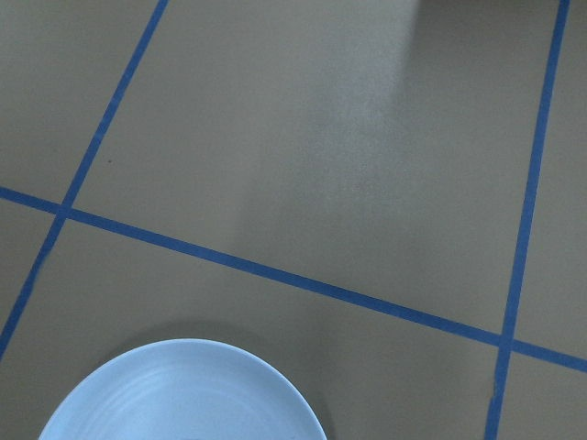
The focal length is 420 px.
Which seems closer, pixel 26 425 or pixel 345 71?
pixel 26 425

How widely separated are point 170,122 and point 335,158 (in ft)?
0.526

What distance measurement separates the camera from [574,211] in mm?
383

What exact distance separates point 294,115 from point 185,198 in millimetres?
129

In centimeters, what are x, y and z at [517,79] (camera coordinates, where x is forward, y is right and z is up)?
(41.7, 22.0, 13.7)

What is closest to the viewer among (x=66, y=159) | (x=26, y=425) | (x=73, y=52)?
(x=26, y=425)

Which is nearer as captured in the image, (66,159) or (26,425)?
(26,425)

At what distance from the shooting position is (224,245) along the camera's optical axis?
1.225 feet

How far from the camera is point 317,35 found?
1.408 feet

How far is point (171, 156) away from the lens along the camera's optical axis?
395mm

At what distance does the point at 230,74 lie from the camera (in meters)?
0.417

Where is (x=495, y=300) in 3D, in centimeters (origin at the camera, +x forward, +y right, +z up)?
(36.2, 17.2, -7.0)

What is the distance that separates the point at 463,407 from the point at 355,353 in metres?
0.095

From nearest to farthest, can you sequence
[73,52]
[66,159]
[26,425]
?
[26,425] → [66,159] → [73,52]

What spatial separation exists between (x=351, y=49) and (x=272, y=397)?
33.1cm

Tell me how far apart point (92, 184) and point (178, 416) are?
21.6cm

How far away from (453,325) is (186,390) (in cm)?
22.5

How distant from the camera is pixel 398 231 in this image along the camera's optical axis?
0.377 meters

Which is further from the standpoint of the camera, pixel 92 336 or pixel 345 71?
pixel 345 71

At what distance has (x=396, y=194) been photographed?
38.6 centimetres

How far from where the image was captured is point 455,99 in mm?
411

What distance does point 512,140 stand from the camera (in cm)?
40.0

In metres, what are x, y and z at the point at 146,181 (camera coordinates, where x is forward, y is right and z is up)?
(0.388, -0.136, 0.034)
